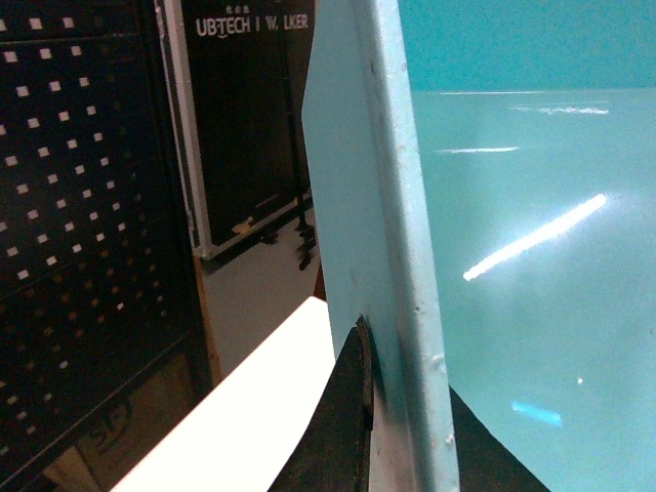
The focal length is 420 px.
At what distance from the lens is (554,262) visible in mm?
170

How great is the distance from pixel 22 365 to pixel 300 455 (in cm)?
69.5

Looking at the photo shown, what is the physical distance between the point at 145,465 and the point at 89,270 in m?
0.321

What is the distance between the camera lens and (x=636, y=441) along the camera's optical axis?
0.170 meters

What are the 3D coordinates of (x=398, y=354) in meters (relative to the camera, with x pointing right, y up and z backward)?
(0.011, -0.017, -0.072)

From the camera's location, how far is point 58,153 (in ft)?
1.785

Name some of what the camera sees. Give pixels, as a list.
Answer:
- dark case [247,123]

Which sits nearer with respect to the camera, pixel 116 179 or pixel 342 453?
pixel 342 453

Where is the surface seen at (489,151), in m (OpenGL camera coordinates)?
(0.061, 0.042, -0.165)

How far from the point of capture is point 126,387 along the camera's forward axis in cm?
76.8

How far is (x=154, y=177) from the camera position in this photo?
66.8cm

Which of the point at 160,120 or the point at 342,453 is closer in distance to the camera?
the point at 342,453

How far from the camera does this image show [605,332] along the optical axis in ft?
0.567

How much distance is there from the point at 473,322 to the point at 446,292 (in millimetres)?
17

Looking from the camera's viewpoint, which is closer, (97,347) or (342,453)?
(342,453)

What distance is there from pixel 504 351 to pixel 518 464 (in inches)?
4.34

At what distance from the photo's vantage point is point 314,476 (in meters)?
0.061

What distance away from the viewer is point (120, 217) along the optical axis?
645 millimetres
